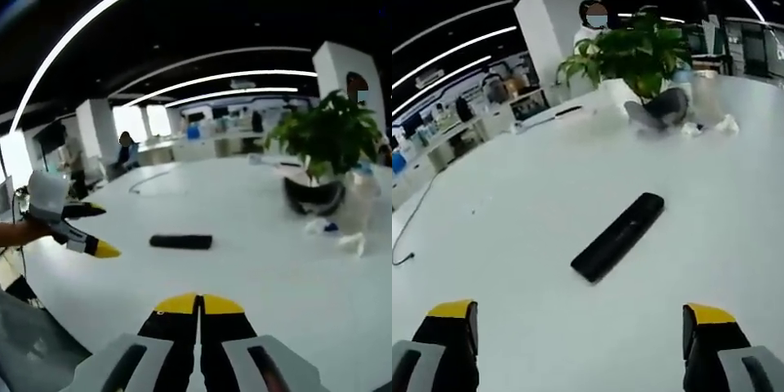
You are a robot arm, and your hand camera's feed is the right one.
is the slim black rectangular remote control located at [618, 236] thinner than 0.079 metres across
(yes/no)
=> Yes
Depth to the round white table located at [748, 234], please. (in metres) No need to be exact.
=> 0.19 metres
